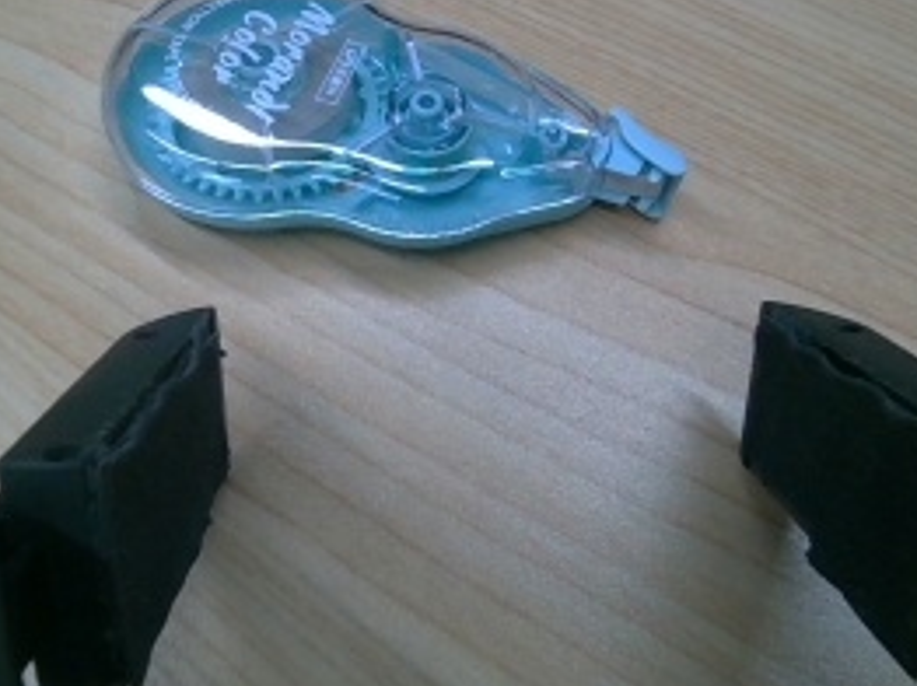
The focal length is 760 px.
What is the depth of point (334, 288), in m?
0.118
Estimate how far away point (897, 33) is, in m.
0.147
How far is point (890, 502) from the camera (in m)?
0.066
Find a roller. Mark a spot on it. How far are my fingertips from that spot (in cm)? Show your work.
Where the fingertips would meet: at (479, 341), depth ~ 11.2 cm
Roller: at (358, 113), depth ~ 12.0 cm
Forward = object depth - fingertip depth = 12.0 - 11.2 = 0.8 cm
Right of the fingertips ~ -1.8 cm
Down from the fingertips ~ -3.5 cm
Distance = sqrt(forward**2 + right**2 + down**2) = sqrt(0.8**2 + (-1.8)**2 + (-3.5)**2) = 4.0 cm
